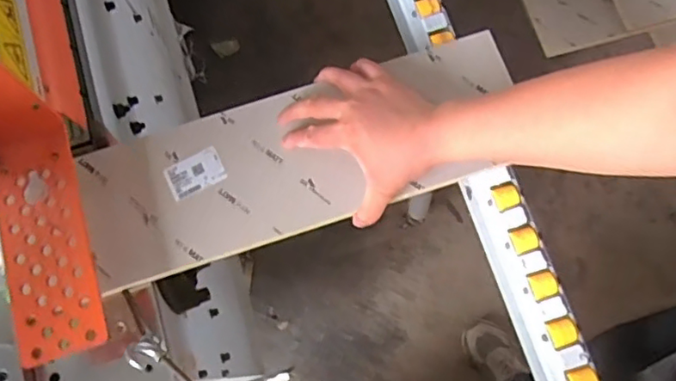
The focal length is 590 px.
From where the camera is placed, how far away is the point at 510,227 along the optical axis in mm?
627

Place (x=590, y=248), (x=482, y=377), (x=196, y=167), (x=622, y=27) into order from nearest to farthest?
(x=196, y=167) → (x=622, y=27) → (x=482, y=377) → (x=590, y=248)

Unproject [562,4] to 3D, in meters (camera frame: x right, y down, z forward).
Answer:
(0.476, -0.393, 1.240)

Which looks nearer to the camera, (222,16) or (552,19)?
(552,19)

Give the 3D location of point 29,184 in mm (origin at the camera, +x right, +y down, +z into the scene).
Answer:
(-303, -6, 581)

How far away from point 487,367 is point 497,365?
32mm

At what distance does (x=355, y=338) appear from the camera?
1472 millimetres

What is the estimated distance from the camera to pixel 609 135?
45.9 cm

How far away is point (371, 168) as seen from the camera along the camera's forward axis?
0.568 meters

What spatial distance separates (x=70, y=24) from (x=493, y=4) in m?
1.512

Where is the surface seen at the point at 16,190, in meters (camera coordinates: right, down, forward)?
(-0.313, 0.000, 0.577)

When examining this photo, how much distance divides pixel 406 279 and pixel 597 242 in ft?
1.796

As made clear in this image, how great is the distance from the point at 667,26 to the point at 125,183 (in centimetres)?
114.5

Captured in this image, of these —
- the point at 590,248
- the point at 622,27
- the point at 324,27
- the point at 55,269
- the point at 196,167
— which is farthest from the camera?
the point at 324,27

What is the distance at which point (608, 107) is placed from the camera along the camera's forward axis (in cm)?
44.6

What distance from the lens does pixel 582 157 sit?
48.7cm

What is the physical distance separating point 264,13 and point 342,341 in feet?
3.228

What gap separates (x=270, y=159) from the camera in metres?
0.634

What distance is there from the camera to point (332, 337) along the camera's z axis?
1476mm

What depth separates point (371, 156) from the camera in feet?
1.851

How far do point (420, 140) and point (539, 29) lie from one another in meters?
0.846

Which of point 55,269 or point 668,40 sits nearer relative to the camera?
point 55,269

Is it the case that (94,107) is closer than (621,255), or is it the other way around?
(94,107)
